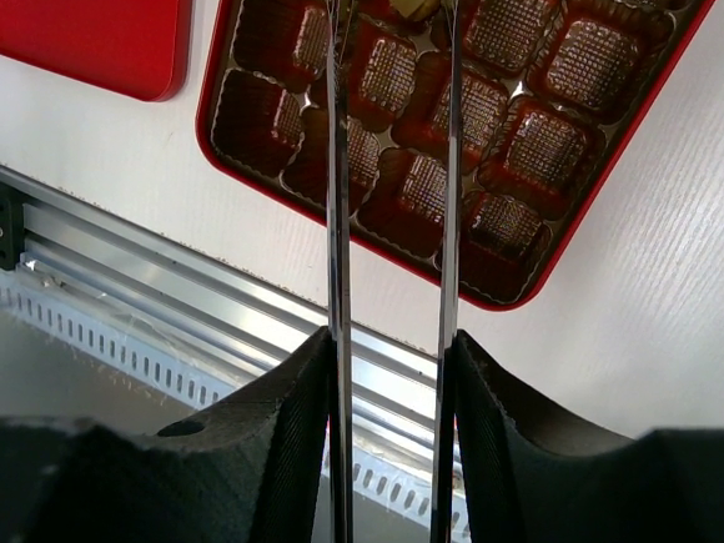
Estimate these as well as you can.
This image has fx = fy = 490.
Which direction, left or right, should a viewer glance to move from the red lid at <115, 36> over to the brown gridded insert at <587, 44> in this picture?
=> right
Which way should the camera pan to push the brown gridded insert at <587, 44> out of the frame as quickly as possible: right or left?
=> left
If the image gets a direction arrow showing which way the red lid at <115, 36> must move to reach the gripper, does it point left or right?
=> right
